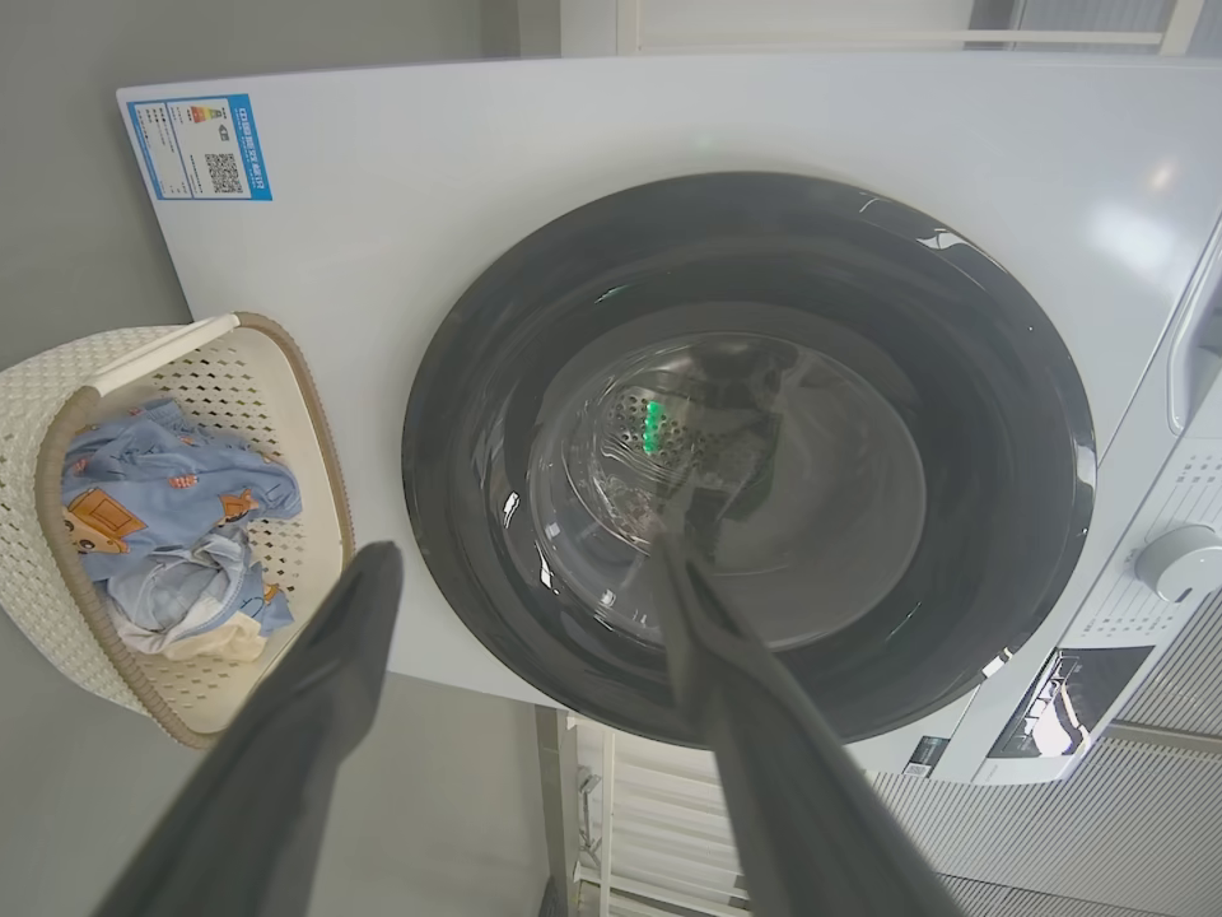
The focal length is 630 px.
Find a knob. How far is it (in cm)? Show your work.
Location: (1184, 559)
Opposite edges: (1156, 593), (1214, 531)
Apparent size = √((1214 - 1156)² + (593 - 531)²) = 85 px
Real size ≈ 5.3 cm
Distance = focal length × real size / apparent size = 630 × 5.3 / 85 = 39.3 cm
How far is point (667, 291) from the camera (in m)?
0.35
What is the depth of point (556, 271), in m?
0.35
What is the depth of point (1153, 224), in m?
0.29
